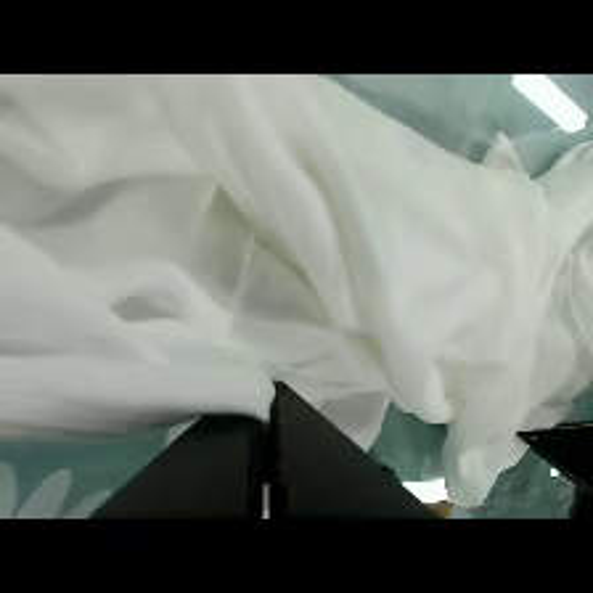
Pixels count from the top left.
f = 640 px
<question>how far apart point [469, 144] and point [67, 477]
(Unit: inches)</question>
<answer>10.6 in.</answer>
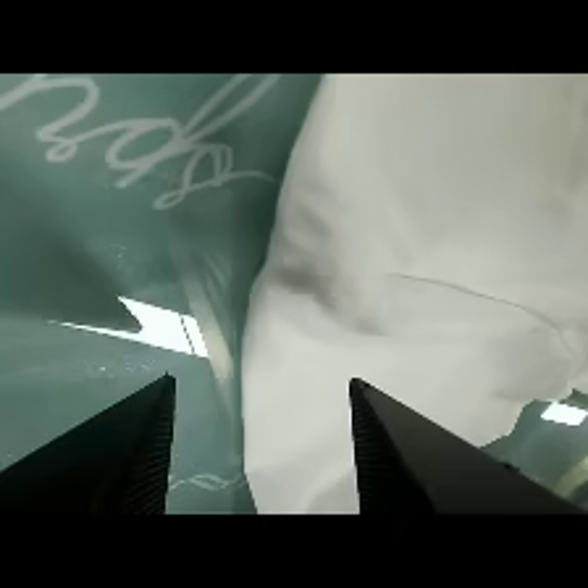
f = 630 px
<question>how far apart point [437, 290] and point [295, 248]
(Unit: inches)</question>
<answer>3.1 in.</answer>
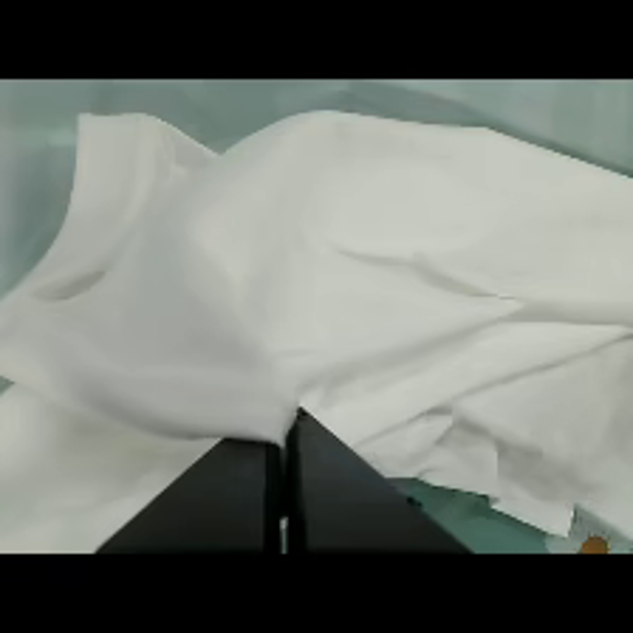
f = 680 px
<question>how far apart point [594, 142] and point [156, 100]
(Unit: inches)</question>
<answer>11.8 in.</answer>
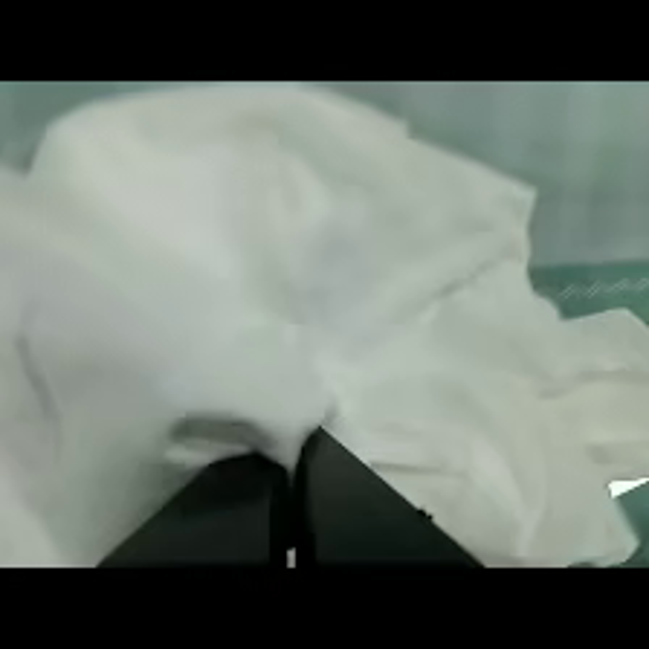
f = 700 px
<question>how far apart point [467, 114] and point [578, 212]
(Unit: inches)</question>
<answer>5.3 in.</answer>
